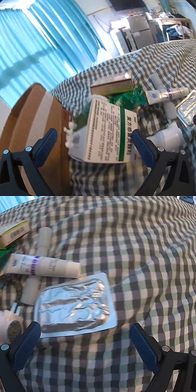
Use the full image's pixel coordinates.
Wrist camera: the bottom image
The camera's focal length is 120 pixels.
The estimated depth of the point at (93,318) from the camera is 12 centimeters.
The scene depth at the silver foil blister pack at (74,305) is 12 centimeters.
The point at (156,282) appears at a camera distance of 13 centimeters.
Relative to the camera, the point at (113,268) sits at a depth of 15 centimeters.
Seen from the camera, the point at (10,274) lies at a depth of 15 centimeters.
The actual distance between the silver foil blister pack at (74,305) and the point at (113,268) is close to 7 centimeters.
Along the camera's viewing axis, the point at (85,312) is 12 centimeters out.
